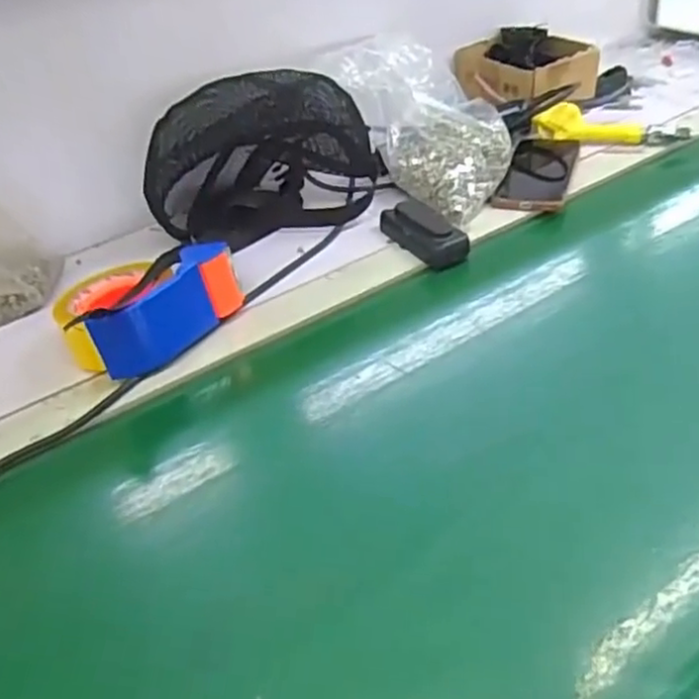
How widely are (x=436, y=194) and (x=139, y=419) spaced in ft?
1.292

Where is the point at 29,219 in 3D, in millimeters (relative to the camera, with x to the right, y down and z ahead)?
(-335, -136, 718)

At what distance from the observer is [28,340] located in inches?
25.74

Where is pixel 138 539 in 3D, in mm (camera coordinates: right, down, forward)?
(-182, 163, 590)

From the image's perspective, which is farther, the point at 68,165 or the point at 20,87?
the point at 68,165

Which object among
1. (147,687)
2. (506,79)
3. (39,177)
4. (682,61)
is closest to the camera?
(147,687)

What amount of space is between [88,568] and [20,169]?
429 millimetres

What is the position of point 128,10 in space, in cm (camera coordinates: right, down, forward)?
(-27.2, -41.6, 84.3)

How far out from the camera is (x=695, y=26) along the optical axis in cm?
113.3

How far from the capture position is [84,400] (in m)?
0.570

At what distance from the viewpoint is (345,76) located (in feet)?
2.368

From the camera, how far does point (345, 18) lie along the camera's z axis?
1.074 meters

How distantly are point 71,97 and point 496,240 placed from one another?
509 mm

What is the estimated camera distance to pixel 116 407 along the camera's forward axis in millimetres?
565

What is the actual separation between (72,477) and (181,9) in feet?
2.174

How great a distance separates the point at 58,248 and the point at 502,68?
1.973ft

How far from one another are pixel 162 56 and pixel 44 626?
27.88 inches

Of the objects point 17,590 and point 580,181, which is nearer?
point 17,590

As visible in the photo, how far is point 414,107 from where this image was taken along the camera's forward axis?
30.90 inches

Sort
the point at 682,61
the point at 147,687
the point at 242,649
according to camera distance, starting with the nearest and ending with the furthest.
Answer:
the point at 147,687 < the point at 242,649 < the point at 682,61

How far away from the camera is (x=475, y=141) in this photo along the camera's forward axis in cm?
76.2

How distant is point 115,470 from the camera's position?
1.876 ft

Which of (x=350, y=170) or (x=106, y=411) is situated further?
(x=350, y=170)
